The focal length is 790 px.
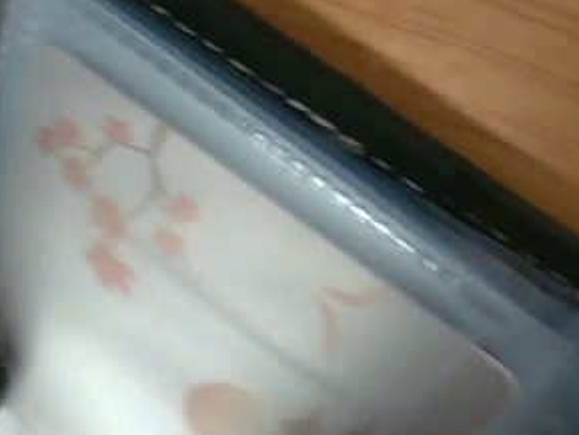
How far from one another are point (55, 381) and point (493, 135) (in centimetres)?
6.3

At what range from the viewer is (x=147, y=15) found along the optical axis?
0.249 feet

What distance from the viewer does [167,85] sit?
0.076 m

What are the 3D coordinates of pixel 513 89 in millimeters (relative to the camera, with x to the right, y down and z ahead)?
(18, -10, 66)

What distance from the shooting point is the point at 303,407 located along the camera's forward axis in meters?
0.083

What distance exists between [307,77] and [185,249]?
0.023 m

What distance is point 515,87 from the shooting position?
0.066 meters

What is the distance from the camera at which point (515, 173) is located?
69 millimetres

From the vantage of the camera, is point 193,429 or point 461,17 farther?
point 193,429

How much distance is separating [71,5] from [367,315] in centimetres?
4.2

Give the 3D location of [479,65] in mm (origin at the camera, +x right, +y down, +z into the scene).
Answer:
(15, -12, 67)

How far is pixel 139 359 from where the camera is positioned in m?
0.091

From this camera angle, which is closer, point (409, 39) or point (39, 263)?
point (409, 39)

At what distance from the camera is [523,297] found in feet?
0.226

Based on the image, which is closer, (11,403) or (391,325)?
(391,325)

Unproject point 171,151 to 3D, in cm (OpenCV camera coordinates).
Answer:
(-1.2, -0.6, 7.8)

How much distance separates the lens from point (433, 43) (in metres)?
0.067

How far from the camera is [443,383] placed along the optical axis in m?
0.075

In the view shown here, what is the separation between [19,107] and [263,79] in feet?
0.098
